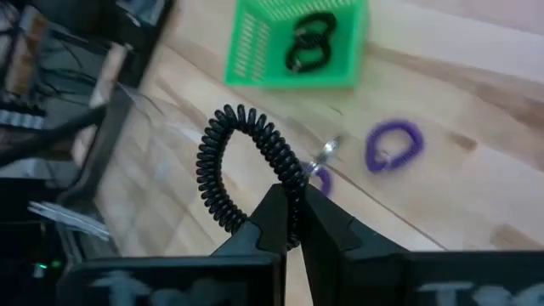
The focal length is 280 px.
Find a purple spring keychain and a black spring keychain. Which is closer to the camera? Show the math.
Purple spring keychain: pixel (389, 164), depth ≈ 25.3 cm
Black spring keychain: pixel (310, 39), depth ≈ 30.8 cm
Compare the depths: 25.3 < 30.8
Closer to the camera: purple spring keychain
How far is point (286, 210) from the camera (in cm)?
8.2
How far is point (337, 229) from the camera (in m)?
0.07
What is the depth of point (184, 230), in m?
0.42
